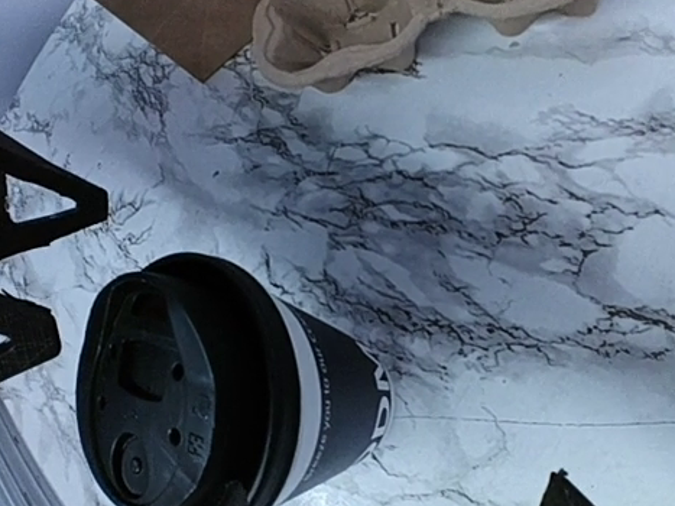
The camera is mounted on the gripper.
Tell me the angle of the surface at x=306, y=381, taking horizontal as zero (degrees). 89°
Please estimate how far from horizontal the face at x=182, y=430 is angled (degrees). 12°
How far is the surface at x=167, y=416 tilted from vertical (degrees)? 84°
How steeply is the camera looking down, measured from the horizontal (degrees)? 59°
